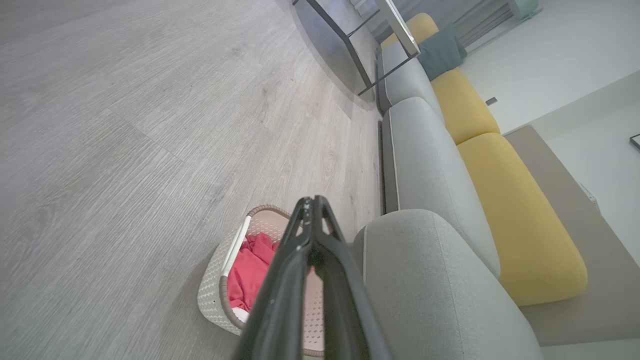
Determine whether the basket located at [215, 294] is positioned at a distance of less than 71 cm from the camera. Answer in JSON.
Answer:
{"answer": true}
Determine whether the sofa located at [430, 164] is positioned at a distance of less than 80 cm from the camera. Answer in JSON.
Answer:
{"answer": false}
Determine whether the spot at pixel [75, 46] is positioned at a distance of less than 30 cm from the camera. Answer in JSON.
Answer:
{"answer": false}
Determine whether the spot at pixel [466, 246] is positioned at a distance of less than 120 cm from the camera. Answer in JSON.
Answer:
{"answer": true}
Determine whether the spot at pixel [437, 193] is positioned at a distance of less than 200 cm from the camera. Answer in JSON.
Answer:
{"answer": true}
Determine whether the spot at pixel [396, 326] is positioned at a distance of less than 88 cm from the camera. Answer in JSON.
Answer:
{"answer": true}
